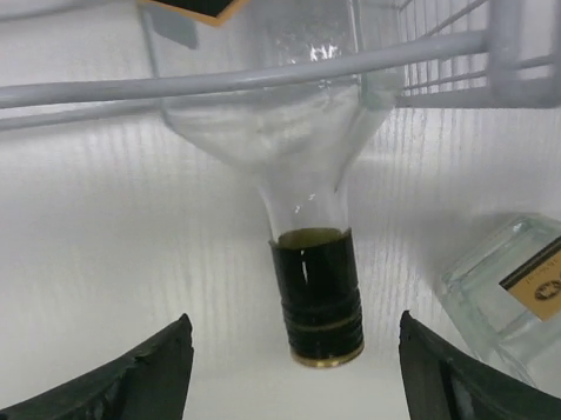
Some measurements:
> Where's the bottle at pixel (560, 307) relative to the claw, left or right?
Pretty sure it's right.
